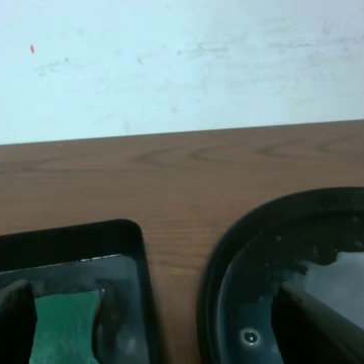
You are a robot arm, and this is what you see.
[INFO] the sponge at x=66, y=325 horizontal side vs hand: left
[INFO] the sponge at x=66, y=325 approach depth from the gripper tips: 4 inches
